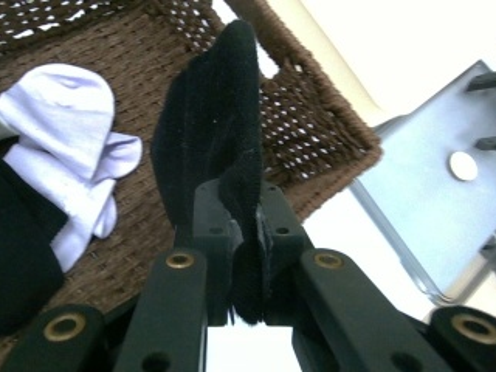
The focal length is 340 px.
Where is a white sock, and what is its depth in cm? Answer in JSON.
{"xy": [70, 155], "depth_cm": 25.4}
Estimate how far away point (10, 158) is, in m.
0.254
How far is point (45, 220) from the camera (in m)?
0.243
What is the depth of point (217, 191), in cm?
10.0
